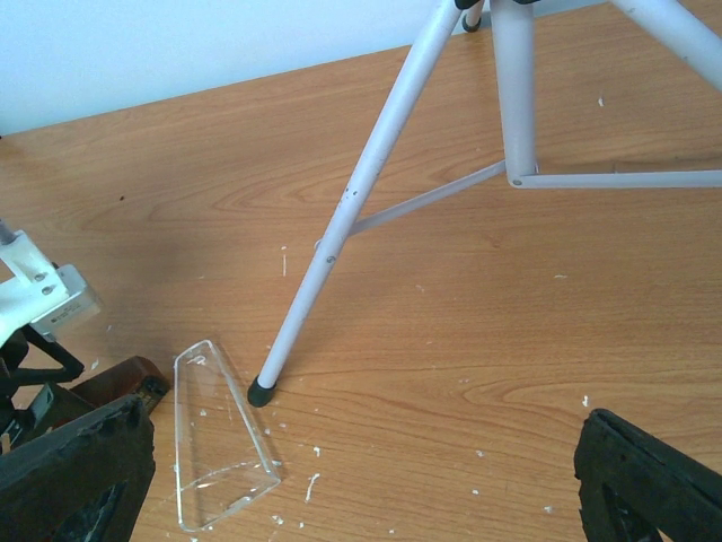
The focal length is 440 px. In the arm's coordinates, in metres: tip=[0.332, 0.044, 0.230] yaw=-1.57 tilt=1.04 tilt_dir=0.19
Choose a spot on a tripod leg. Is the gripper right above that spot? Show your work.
Tripod leg: pixel (512, 19)
Going straight down, the gripper lands at: (478, 487)
Error right in the image ~ 0.059 m
Error up in the image ~ 0.178 m
Image right, in the arm's axes = (cos(yaw), sin(yaw)) = (cos(-1.57), sin(-1.57)) = (0.001, -1.000)
Image up, in the arm's axes = (-sin(yaw), cos(yaw)) = (1.000, 0.001)
Move = error right * image right + error up * image up = 0.059 * (0.001, -1.000) + 0.178 * (1.000, 0.001) = (0.178, -0.059) m
New position = tip + move = (0.332, 0.044) + (0.178, -0.059) = (0.510, -0.015) m
Length of the move = sqrt(0.178**2 + (-0.059)**2) = 0.188 m
Lined up (within 0.02 m)? 0.188 >= 0.02, so no
